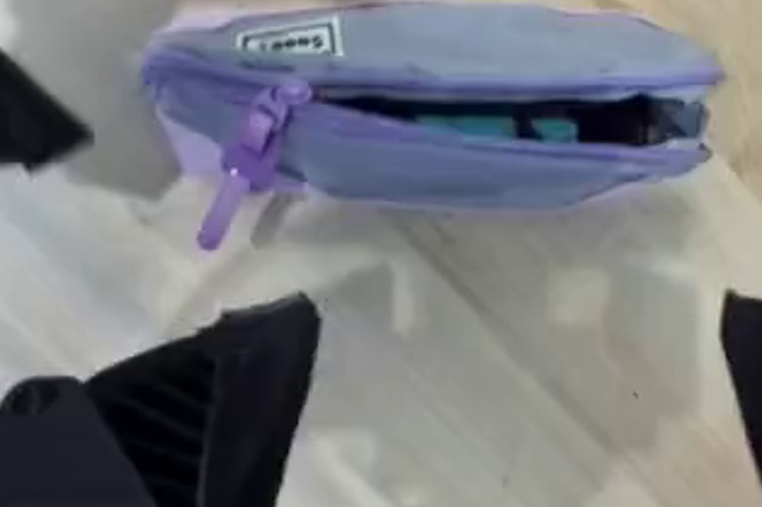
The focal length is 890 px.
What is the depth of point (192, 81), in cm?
31.1
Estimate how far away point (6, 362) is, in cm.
37.7
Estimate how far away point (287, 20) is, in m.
0.34
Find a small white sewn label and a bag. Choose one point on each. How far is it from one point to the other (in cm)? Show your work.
Small white sewn label: pixel (311, 37), depth ≈ 33.0 cm
Bag: pixel (396, 103), depth ≈ 31.0 cm
Gap in the image plane ≈ 4.4 cm
Depth gap = 33.0 − 31.0 = 2.0 cm
Straight-line distance = √(gap in the image plane² + depth gap²) = √(4.4² + 2.0²) = 4.8 cm
